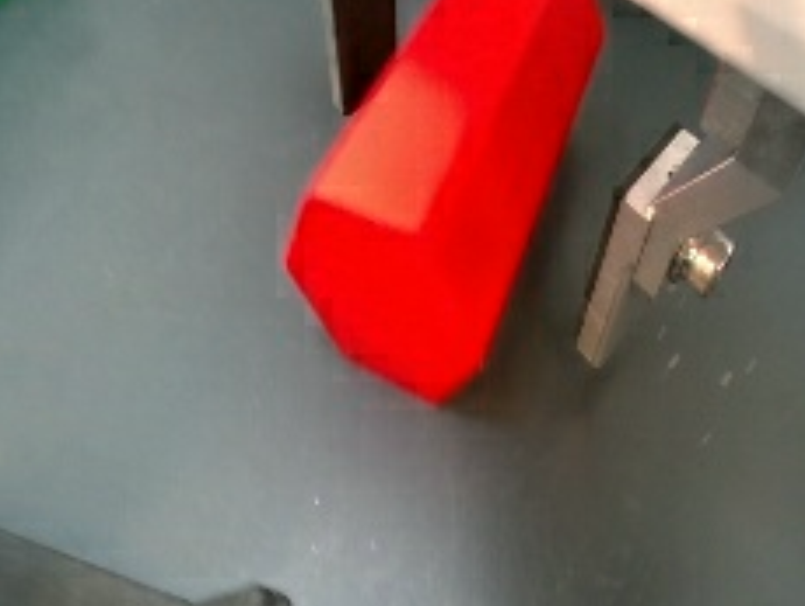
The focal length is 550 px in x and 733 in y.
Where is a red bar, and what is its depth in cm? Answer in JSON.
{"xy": [411, 232], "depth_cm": 10.3}
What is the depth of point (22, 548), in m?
0.117
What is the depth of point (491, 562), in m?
0.118
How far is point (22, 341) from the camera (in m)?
0.153
